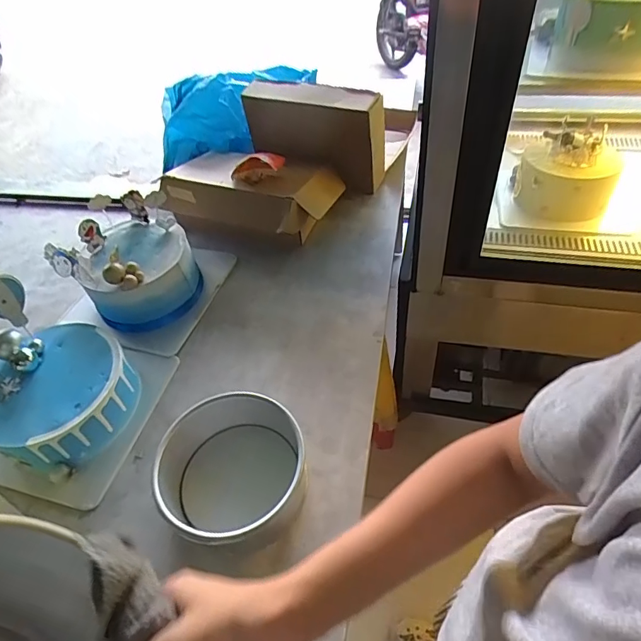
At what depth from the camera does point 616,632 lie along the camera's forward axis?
0.20 meters

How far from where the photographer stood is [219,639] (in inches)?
10.59

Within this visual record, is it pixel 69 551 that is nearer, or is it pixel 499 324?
pixel 69 551

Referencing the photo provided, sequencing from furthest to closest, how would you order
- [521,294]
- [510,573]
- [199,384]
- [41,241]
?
[41,241]
[521,294]
[199,384]
[510,573]

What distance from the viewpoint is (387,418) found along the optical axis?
1.25m

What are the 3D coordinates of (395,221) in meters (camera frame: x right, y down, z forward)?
(0.164, -0.219, 1.029)

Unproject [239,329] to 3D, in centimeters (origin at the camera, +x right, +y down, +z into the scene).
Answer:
(-14.5, 1.6, 83.8)

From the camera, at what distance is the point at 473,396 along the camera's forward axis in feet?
4.32

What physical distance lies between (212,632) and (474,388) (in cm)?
116.4

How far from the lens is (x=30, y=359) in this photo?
0.70 meters

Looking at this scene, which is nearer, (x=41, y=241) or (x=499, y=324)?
(x=499, y=324)

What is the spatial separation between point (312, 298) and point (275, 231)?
0.504 ft

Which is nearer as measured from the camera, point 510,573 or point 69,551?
point 69,551

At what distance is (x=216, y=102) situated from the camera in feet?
3.50

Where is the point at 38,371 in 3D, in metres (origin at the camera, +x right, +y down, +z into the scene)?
(-0.431, 0.078, 0.714)

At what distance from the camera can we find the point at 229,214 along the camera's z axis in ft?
3.00

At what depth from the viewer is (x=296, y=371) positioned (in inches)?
29.91

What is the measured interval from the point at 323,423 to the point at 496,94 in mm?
647

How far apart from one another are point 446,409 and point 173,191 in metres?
0.91

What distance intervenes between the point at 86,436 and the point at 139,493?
112mm

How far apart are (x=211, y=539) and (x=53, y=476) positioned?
11.26 inches

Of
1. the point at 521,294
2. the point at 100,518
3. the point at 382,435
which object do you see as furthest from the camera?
the point at 382,435

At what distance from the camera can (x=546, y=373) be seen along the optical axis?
4.515 ft
